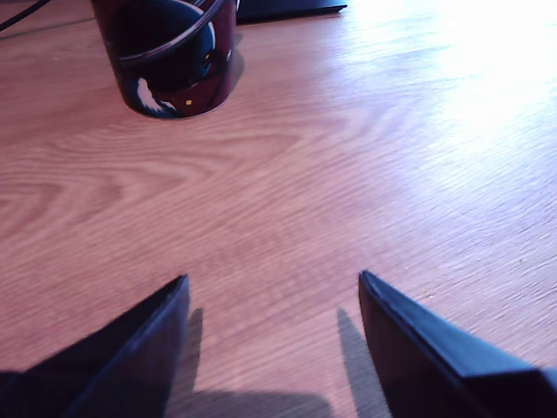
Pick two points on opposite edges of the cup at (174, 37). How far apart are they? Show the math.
Real size ≈ 7.1 cm
Endpoints: (102, 37), (233, 37)
Size in the image = 233 - 102 = 131 px
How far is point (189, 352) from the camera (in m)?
0.160
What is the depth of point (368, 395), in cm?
15.0
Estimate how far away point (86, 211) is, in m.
0.209
